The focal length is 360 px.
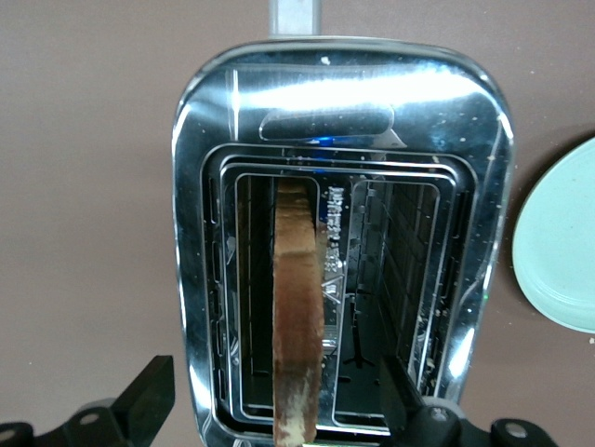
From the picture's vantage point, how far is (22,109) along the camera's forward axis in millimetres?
337

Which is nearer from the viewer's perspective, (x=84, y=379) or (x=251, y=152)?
(x=251, y=152)

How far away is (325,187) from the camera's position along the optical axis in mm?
157

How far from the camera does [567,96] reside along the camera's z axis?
30.1 cm

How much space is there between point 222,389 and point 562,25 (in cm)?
36.6

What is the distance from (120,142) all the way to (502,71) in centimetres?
34.7

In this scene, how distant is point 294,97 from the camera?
144mm

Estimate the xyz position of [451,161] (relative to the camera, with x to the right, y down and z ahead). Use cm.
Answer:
(6.3, -2.8, 15.0)

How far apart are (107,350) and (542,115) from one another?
513 millimetres

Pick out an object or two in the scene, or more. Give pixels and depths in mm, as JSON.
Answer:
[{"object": "brown toast slice", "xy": [297, 318], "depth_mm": 131}]

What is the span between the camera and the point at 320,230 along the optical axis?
163 mm

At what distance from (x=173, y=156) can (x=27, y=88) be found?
0.278m

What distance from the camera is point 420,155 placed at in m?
0.149

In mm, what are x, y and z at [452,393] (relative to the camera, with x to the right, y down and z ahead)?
(81, 88, 190)

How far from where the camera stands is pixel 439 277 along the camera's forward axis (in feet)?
0.553

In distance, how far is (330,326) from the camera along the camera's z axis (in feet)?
0.589

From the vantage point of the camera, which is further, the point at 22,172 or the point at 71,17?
the point at 22,172

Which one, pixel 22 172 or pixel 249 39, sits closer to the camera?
pixel 249 39
